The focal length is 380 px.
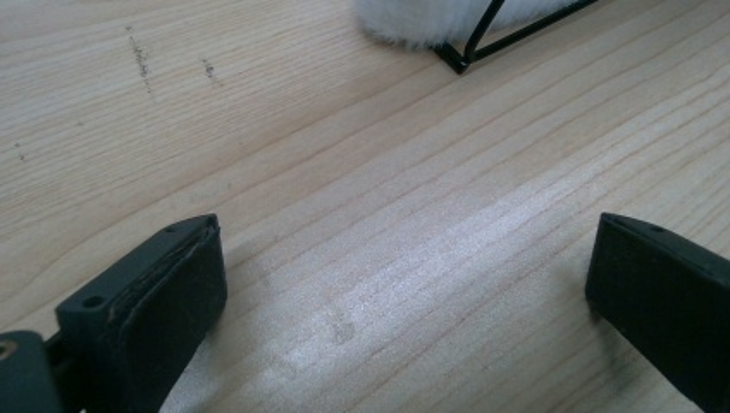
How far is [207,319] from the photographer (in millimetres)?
78

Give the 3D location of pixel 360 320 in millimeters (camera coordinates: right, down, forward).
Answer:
(-1, 29, 96)

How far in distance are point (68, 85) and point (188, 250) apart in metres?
0.107

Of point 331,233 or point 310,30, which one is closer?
point 331,233

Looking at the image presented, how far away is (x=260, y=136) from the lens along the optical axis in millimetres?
121

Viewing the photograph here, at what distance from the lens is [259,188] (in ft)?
0.372

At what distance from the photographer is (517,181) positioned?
11.3 cm

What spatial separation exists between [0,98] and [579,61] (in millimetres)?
204

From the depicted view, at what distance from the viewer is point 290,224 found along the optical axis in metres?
0.108

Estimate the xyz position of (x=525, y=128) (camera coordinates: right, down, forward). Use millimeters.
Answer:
(52, -26, 121)

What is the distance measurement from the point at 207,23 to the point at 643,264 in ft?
0.525

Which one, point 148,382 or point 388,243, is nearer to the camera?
point 148,382

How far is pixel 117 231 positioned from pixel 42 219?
0.024 m

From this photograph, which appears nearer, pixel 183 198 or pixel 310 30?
pixel 183 198

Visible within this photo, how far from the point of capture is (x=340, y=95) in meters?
0.128

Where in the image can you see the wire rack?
[463, 62]

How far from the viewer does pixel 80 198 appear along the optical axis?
0.369ft

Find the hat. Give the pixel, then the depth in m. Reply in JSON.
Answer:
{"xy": [414, 19], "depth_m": 0.125}

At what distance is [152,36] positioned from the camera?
142mm
